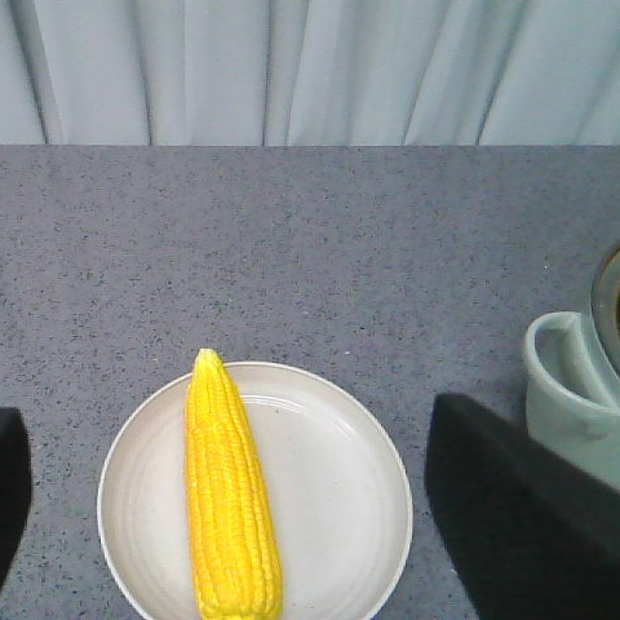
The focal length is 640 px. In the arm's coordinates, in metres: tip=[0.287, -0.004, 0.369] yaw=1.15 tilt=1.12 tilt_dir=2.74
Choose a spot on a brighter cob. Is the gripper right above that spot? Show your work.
Brighter cob: pixel (234, 554)
Going straight down, the gripper lands: below the picture
Offset right in the picture ≈ 0.003 m
Offset up in the picture ≈ 0.070 m
Picture right, in the arm's axes = (cos(yaw), sin(yaw)) = (cos(1.15), sin(1.15)) = (0.408, 0.913)
Picture up, in the arm's axes = (-sin(yaw), cos(yaw)) = (-0.913, 0.408)
Move = offset right * picture right + offset up * picture up = 0.003 * (0.408, 0.913) + 0.070 * (-0.913, 0.408) = (-0.063, 0.031) m
New position = tip + move = (0.287, -0.004) + (-0.063, 0.031) = (0.224, 0.027) m
Distance to move = sqrt((-0.063)^2 + 0.031^2) = 0.070 m
Lined up (within 0.02 m)? 0.070 >= 0.02, so no
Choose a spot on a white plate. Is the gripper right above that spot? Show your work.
White plate: pixel (335, 472)
Going straight down, the gripper lands: below the picture
Offset right in the picture ≈ 0.071 m
Offset up in the picture ≈ 0.139 m
Picture right, in the arm's axes = (cos(yaw), sin(yaw)) = (cos(1.15), sin(1.15)) = (0.408, 0.913)
Picture up, in the arm's axes = (-sin(yaw), cos(yaw)) = (-0.913, 0.408)
Move = offset right * picture right + offset up * picture up = 0.071 * (0.408, 0.913) + 0.139 * (-0.913, 0.408) = (-0.098, 0.122) m
New position = tip + move = (0.287, -0.004) + (-0.098, 0.122) = (0.189, 0.118) m
Distance to move = sqrt((-0.098)^2 + 0.122^2) = 0.156 m
Lined up (within 0.02 m)? 0.156 >= 0.02, so no
